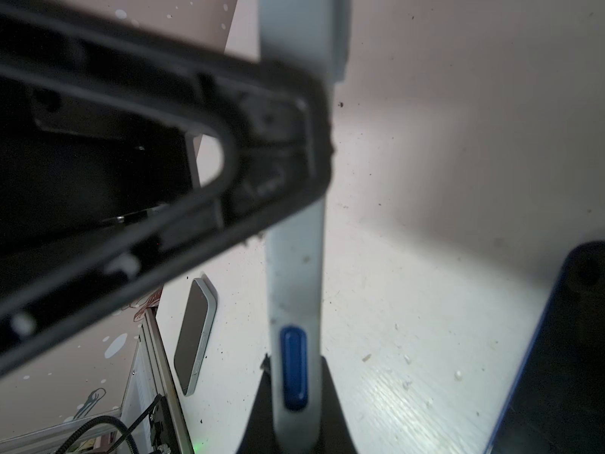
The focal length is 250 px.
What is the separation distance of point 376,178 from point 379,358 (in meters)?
0.118

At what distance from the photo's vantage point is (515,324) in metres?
0.127

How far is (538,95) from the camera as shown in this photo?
0.130m

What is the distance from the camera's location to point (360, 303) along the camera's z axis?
190 mm

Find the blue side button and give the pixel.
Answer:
[293,369]

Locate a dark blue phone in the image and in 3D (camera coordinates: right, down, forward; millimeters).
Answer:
(581, 354), at (112, 48, 106)

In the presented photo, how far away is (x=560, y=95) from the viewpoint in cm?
12.4

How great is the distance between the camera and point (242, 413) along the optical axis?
277 mm

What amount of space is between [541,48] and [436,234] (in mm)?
101

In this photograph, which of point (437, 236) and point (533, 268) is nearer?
point (533, 268)

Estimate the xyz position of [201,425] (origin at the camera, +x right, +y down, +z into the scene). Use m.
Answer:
(-0.134, 0.247, 0.339)

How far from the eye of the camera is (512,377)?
4.97 inches

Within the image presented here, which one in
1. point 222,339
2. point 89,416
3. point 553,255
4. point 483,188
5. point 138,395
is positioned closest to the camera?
point 553,255

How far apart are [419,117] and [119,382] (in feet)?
2.680

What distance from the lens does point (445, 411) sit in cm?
14.4

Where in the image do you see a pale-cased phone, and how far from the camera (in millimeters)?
(194,334), 361 millimeters

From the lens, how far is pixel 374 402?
0.568 feet

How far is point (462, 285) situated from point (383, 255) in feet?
0.162

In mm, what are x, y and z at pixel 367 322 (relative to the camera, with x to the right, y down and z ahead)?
(46, 63, 184)

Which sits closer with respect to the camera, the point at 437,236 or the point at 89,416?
the point at 437,236
